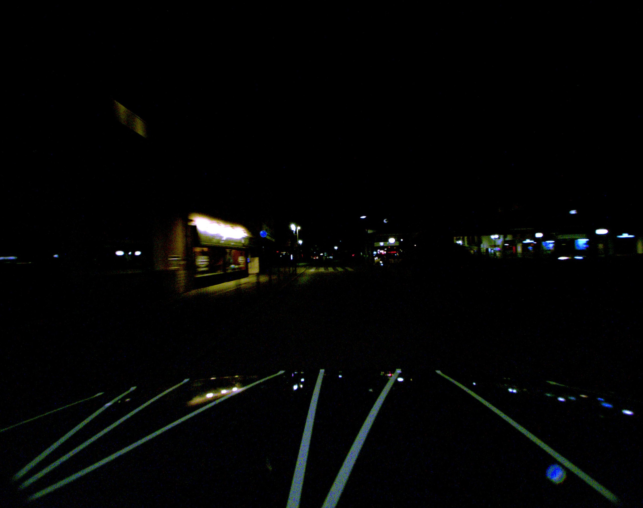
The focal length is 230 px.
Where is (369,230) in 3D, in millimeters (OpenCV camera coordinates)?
(4699, -2613, 22998)

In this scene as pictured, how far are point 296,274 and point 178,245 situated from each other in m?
10.4

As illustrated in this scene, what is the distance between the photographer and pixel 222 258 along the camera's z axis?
13246mm

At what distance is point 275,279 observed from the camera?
15314 mm

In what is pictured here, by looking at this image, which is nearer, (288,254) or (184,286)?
(184,286)

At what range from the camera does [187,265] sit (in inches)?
394

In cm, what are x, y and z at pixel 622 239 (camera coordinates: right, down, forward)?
(4507, -254, 3398)

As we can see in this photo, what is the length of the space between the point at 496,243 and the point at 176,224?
175ft

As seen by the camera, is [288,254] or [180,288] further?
[288,254]

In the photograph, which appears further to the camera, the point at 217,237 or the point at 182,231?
the point at 217,237

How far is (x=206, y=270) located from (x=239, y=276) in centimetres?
239

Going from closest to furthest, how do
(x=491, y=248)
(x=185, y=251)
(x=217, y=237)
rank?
(x=185, y=251)
(x=217, y=237)
(x=491, y=248)

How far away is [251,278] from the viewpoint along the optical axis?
53.8 ft

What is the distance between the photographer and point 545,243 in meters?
38.4

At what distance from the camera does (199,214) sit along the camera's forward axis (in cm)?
1099

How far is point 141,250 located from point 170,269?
119 cm

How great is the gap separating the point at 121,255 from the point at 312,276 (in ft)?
37.6

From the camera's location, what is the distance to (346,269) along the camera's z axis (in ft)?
82.9

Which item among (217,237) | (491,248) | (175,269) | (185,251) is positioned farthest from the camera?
(491,248)

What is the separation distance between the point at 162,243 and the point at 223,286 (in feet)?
15.1

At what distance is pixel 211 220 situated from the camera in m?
12.1

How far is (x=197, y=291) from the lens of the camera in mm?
10737

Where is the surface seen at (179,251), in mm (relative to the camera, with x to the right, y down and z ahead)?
(-6091, -204, 9577)
